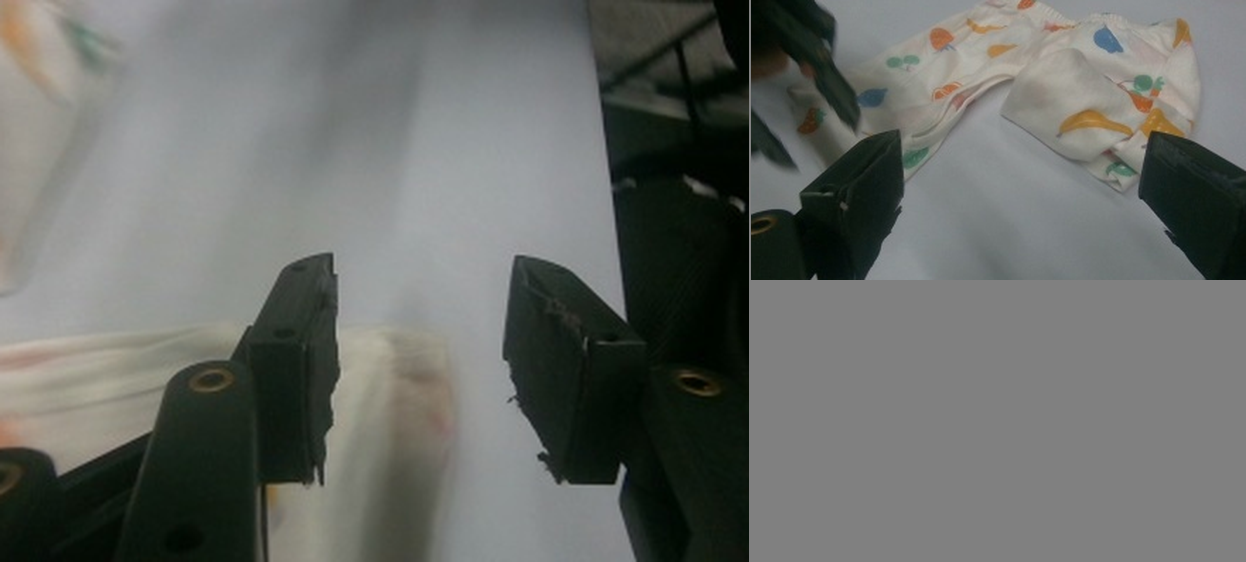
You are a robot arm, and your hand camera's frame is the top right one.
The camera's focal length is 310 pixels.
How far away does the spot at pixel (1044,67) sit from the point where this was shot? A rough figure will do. About 21 cm
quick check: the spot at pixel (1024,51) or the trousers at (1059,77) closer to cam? The trousers at (1059,77)
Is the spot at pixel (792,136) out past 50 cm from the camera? No
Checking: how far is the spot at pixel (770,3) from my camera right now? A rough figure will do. About 17 cm
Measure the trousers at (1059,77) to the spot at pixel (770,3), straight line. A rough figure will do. About 18 cm
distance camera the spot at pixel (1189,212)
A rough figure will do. About 8 cm
